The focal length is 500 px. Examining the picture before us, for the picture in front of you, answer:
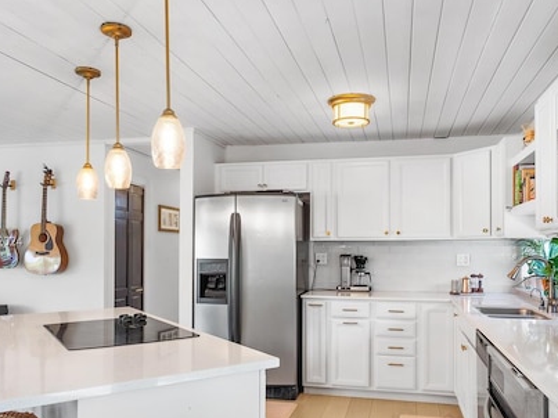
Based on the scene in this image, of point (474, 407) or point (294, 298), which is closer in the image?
point (474, 407)

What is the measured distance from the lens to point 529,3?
219cm

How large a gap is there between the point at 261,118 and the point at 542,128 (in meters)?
2.17

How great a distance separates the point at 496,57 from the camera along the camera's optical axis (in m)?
2.82

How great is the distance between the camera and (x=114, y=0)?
220cm

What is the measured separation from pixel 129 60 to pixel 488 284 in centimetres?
352

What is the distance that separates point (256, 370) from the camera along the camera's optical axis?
5.67ft

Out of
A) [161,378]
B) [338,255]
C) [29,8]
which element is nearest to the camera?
[161,378]

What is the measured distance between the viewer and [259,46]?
268 cm

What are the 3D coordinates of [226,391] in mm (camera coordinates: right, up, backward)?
(-180, -626, -1671)

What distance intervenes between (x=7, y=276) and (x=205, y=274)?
90.3 inches

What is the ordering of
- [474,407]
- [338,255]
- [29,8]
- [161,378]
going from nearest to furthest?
1. [161,378]
2. [29,8]
3. [474,407]
4. [338,255]

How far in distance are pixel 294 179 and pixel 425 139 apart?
1.35 metres

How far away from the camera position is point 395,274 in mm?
4715

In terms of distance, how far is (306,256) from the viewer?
15.4 feet

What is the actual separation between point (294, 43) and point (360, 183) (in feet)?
6.96

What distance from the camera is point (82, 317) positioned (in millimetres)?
2822

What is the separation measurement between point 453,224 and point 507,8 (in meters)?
2.38

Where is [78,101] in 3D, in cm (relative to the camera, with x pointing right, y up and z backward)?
(-145, 77, -368)

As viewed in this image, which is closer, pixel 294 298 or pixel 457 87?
pixel 457 87

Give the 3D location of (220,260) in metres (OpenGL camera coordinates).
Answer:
(-0.49, -0.45, -4.22)

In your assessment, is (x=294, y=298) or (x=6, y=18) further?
(x=294, y=298)

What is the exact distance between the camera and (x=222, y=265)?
4224 millimetres
